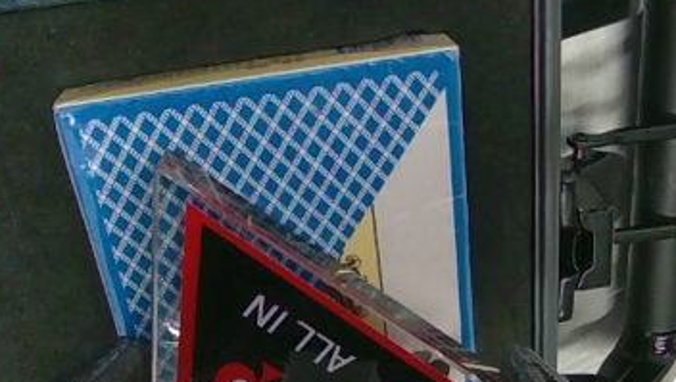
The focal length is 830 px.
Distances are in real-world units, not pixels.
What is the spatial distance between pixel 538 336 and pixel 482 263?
0.078 feet

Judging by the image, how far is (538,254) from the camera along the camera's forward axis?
0.161 metres

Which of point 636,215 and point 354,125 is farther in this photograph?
point 636,215

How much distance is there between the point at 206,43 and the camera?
0.452 ft

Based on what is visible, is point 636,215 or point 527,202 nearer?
point 527,202

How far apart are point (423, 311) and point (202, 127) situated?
52 millimetres

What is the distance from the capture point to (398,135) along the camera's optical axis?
0.139 metres

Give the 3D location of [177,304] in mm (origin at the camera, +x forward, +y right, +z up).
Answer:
(141, -27, -19)

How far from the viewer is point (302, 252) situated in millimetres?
141

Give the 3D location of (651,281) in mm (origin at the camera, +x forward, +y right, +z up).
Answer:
(204, 79, -23)

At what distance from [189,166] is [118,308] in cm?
3.0

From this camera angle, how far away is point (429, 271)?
0.149 meters

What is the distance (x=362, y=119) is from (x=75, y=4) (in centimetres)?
4.9

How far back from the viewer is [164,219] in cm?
13.6

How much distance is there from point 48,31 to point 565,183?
0.095 metres

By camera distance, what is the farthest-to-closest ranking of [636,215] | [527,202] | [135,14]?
[636,215] → [527,202] → [135,14]

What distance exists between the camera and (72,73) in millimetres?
138

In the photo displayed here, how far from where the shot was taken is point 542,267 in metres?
0.163

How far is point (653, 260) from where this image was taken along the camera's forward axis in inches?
7.95

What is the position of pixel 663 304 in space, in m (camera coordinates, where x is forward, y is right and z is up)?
(0.206, 0.082, -0.029)

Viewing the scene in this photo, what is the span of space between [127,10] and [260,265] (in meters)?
0.046

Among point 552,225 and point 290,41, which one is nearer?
point 290,41

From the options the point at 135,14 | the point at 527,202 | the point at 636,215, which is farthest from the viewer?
the point at 636,215
